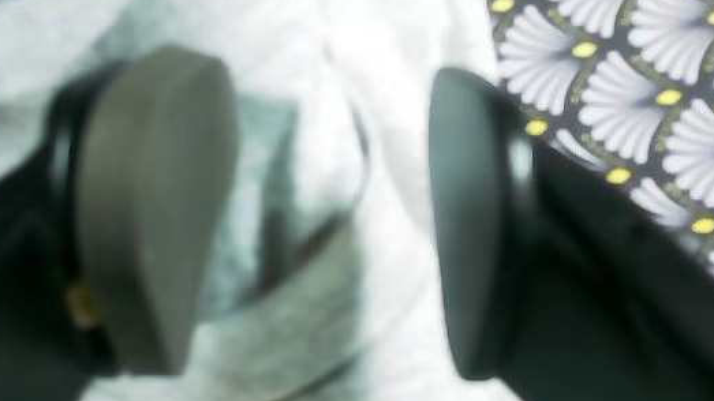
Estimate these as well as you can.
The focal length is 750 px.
The spot at (680,388) is at a depth of 2.5 inches.
Between the spot at (544,208) and the spot at (609,153), the one more in the foreground is the spot at (544,208).
The spot at (665,269) and the spot at (544,208) are 0.6 inches apart.
Relative to the camera, the spot at (665,269) sits at a depth of 2.9 inches.
From where the picture was taken, the spot at (556,3) is about 8.8 inches away.
By my estimate, the spot at (7,48) is 8.3 inches from the camera.
